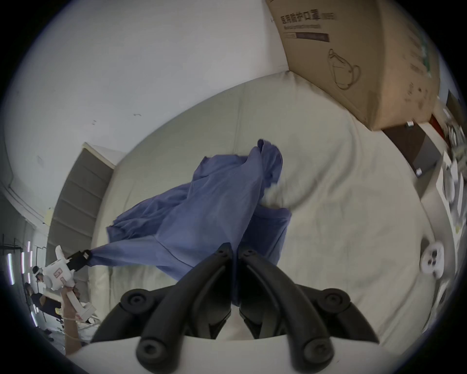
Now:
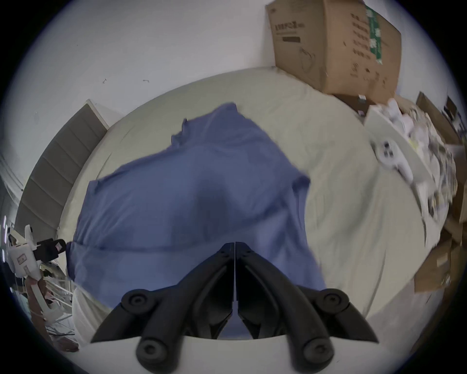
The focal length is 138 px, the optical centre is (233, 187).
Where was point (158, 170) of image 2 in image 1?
hidden
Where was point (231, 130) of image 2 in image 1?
hidden
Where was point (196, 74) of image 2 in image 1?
[194, 97]
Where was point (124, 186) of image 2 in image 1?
hidden
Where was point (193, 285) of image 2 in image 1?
on the gripper
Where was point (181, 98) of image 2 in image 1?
[179, 146]
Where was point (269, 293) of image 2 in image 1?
on the gripper
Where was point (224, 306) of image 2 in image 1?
on the gripper
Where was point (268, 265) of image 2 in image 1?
on the gripper
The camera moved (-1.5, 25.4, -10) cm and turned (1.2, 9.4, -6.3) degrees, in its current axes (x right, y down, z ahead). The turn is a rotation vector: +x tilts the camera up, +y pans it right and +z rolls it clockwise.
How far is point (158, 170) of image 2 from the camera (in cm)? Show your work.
In image 1: hidden, so can't triangulate
Depth by eye ≈ 28.5 cm
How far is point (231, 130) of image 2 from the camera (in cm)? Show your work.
In image 1: hidden, so can't triangulate
Depth by eye ≈ 29.2 cm
